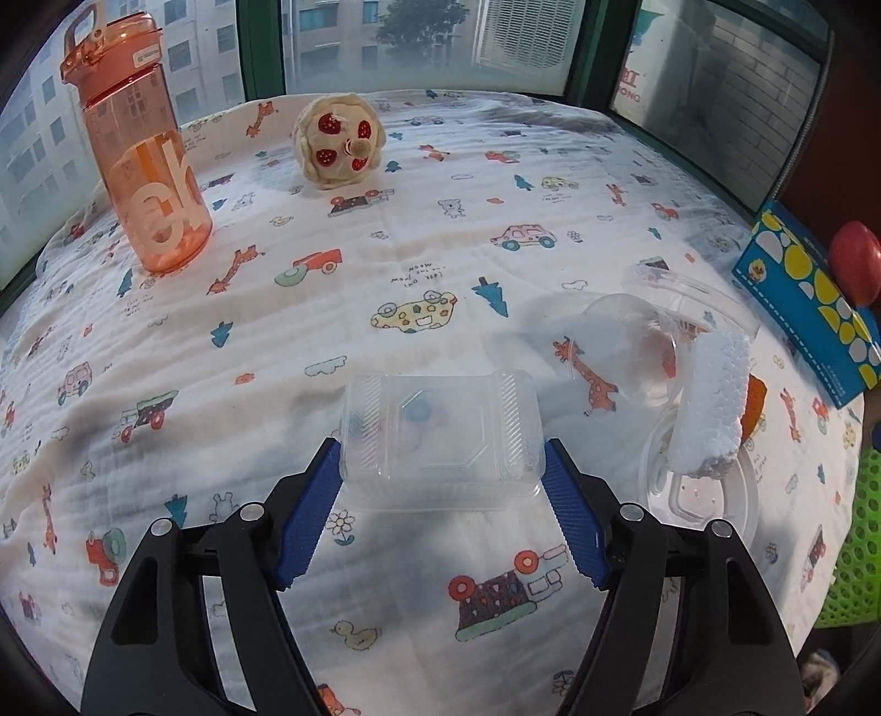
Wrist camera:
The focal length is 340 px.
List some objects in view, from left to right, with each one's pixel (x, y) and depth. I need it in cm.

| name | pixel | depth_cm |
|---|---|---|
| strawberry cake toy | [338, 140] | 21.9 |
| white foam block | [706, 437] | 10.0 |

